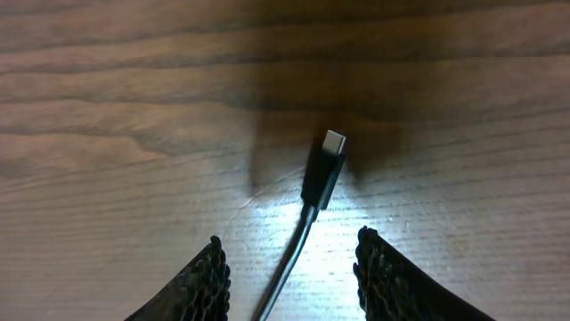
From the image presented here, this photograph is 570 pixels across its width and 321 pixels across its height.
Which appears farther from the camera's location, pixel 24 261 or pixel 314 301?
pixel 24 261

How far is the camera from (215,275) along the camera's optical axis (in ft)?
0.254

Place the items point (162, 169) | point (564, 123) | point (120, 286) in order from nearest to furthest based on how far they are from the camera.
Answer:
point (564, 123)
point (162, 169)
point (120, 286)

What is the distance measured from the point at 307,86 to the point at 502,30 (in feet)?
0.213

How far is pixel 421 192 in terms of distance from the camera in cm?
11.2

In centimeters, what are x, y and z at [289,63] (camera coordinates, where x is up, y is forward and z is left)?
(3.5, 10.6, -0.2)

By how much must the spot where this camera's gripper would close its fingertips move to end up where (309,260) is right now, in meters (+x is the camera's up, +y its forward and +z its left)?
(-0.011, 0.034, -0.012)

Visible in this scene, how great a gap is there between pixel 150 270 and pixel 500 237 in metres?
0.158

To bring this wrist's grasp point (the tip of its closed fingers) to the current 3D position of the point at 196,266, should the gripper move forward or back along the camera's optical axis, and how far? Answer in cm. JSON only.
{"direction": "back", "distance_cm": 1.8}

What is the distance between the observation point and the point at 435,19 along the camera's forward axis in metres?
0.094

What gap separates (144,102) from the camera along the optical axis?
0.119 m

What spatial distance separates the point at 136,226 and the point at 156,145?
0.144 ft

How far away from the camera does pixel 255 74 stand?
4.28 inches

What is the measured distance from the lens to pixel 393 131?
0.351ft

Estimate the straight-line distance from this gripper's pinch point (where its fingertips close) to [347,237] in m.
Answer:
0.039

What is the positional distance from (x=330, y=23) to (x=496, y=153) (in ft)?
0.248

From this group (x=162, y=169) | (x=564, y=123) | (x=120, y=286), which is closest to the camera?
(x=564, y=123)

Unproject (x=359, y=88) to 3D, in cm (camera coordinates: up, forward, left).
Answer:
(2.5, 10.4, -2.8)

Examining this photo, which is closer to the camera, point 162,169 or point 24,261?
point 162,169

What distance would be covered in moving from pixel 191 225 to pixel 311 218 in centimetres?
5.5

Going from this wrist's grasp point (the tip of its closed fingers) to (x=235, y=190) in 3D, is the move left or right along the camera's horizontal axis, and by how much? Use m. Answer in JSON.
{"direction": "left", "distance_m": 0.020}

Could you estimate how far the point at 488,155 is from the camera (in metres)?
0.104

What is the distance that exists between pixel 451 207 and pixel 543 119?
4.2 centimetres

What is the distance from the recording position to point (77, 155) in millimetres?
132

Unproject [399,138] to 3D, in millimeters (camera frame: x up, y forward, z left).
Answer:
(8, 107, -44)

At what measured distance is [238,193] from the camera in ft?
0.408

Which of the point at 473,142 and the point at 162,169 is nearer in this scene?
the point at 473,142
